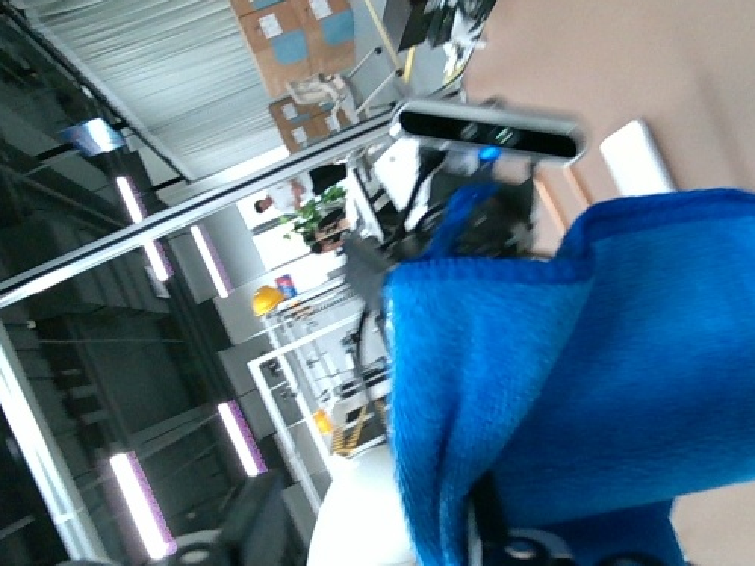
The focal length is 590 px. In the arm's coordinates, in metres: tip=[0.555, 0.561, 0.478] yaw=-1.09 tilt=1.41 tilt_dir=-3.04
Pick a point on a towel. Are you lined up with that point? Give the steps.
Towel: pixel (633, 359)
Spot straight below the gripper: right of the picture
Gap right in the picture ≈ -0.004 m
Gap up in the picture ≈ 0.022 m
Picture right, in the arm's axes = (cos(yaw), sin(yaw)) = (cos(-1.09), sin(-1.09)) = (0.462, -0.887)
Picture up, in the arm's axes = (-sin(yaw), cos(yaw)) = (0.887, 0.462)
Move = gap right * picture right + gap up * picture up = -0.004 * (0.462, -0.887) + 0.022 * (0.887, 0.462) = (0.018, 0.014) m
Goal = tip + move = (0.555, 0.561) + (0.018, 0.014) = (0.573, 0.575) m
Distance to move = sqrt(0.018^2 + 0.014^2) = 0.023 m
Lined up (within 0.02 m)? 0.023 >= 0.02, so no
